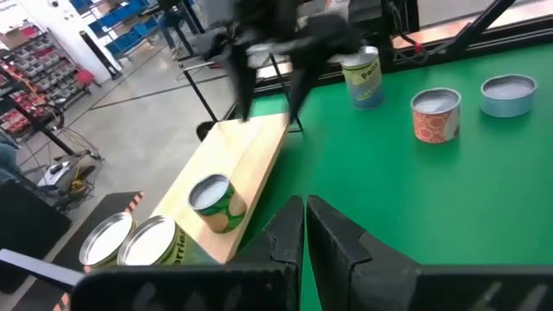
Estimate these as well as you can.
Input: what side of the gripper is the wide can at x=216, y=201 on, horizontally speaking, in this image? Return JSON.
Output: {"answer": "left"}
Input: The peach-labelled can at x=435, y=104 right or left of gripper? Return JSON.
Output: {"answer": "right"}
Input: To head to the peach-labelled can at x=435, y=104, should the wide can at x=216, y=201 move down or up in the image? Return JSON.
Output: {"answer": "up"}
Input: Would the fingertips overshoot the peach-labelled can at x=435, y=104 if the gripper advanced 140mm? Return JSON.
Output: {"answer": false}
